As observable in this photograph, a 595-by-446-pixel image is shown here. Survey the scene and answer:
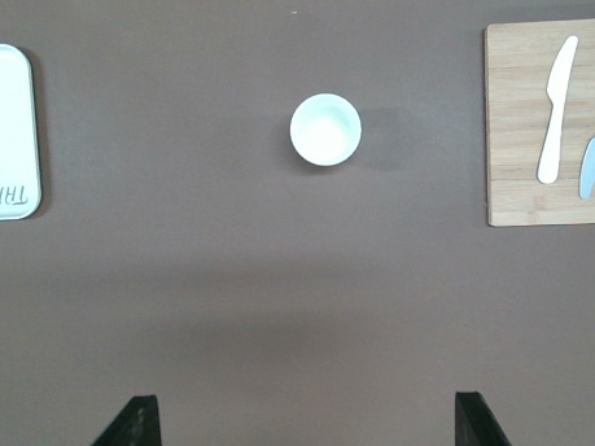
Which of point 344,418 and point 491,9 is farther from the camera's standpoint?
point 344,418

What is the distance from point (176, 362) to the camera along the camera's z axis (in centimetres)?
66.7

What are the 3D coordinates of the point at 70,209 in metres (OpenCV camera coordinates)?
(-0.290, -0.017, 0.669)

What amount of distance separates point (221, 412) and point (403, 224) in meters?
0.34

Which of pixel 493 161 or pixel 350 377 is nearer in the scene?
pixel 493 161

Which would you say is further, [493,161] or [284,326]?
[284,326]

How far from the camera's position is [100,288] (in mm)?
673

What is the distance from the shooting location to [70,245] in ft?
2.21

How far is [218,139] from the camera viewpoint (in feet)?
2.09

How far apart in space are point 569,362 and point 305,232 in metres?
0.37

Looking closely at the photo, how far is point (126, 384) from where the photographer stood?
0.68 m

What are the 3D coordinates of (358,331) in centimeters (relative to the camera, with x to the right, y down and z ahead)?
(7.8, 13.7, 63.1)

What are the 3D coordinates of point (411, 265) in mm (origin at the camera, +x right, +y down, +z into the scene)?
(142, 53, 615)

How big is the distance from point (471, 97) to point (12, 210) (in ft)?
1.96

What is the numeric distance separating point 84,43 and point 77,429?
0.51m

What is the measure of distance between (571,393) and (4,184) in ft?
2.52

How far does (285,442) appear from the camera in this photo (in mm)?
655

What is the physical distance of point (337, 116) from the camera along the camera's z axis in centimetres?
55.6

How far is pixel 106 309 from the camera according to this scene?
674 millimetres

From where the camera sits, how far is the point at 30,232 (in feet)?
2.23

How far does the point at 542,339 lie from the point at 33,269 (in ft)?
2.16
